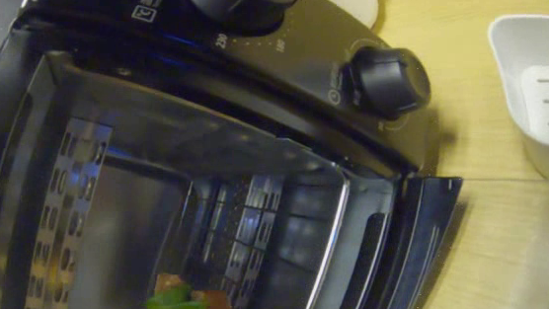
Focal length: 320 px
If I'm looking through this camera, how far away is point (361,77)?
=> Roughly 123 mm.
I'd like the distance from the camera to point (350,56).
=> Roughly 124 mm.
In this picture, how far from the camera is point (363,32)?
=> Roughly 133 mm.
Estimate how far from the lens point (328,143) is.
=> Roughly 128 mm.
